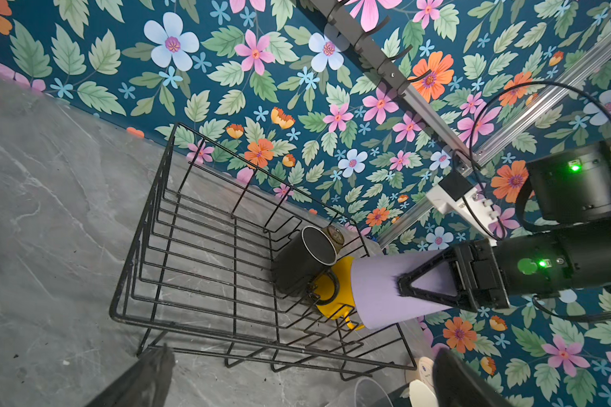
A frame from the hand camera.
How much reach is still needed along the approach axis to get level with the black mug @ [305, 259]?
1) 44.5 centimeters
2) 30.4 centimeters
2) 30.4 centimeters
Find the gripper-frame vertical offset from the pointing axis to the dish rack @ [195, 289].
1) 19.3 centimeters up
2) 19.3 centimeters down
2) 19.3 centimeters down
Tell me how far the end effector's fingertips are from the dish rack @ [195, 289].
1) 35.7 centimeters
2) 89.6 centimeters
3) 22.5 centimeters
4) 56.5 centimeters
1) 35.7 centimeters
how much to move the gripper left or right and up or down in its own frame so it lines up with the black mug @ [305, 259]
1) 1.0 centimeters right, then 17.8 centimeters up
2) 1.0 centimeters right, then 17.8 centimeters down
2) 1.0 centimeters right, then 17.8 centimeters down
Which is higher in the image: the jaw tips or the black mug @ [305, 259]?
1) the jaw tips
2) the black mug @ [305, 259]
2) the black mug @ [305, 259]
